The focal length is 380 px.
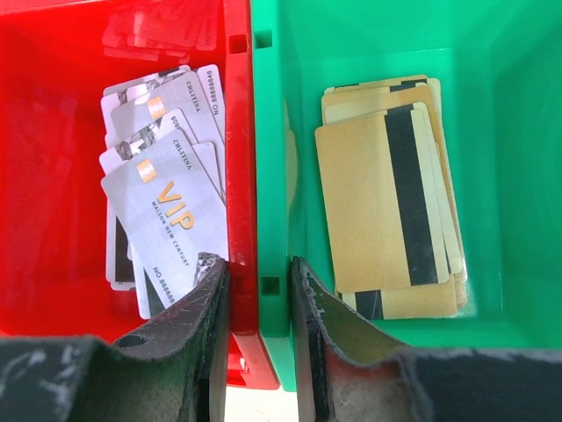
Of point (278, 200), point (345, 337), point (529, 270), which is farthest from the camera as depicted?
point (529, 270)

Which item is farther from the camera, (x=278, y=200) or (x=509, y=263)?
(x=509, y=263)

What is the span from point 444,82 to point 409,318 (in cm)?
12.3

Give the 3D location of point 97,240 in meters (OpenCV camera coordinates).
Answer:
(-0.101, 0.016, 0.206)

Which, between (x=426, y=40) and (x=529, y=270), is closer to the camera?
(x=529, y=270)

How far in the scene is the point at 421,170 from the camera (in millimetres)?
186

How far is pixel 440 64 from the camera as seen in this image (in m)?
0.201

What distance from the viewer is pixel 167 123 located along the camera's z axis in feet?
0.616

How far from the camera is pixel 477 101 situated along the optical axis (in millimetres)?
198

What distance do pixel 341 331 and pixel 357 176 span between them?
0.400 ft

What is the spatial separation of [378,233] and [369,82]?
0.259 ft

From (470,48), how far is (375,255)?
11.9 cm

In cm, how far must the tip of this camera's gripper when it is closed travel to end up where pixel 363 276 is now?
6.2

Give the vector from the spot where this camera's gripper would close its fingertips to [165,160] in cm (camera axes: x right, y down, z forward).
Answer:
(-5.0, -4.6, 3.7)

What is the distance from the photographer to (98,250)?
0.206m

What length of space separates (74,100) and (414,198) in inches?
7.21

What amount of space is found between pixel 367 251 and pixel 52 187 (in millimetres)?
158

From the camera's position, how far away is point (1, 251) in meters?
0.159

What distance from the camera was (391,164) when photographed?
0.618 ft

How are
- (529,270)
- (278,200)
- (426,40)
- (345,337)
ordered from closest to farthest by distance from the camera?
(345,337), (278,200), (529,270), (426,40)

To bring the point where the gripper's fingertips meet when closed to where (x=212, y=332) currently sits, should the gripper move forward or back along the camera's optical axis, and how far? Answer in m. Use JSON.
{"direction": "back", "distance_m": 0.071}

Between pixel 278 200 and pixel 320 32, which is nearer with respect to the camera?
pixel 278 200

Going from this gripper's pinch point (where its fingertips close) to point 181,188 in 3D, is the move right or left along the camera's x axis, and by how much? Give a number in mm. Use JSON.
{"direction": "left", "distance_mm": 42}

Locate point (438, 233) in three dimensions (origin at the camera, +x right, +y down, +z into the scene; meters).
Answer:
(0.075, 0.011, 0.183)

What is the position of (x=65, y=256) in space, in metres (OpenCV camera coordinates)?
(-0.108, 0.023, 0.187)

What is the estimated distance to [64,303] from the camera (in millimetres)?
182

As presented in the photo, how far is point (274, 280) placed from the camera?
116 millimetres
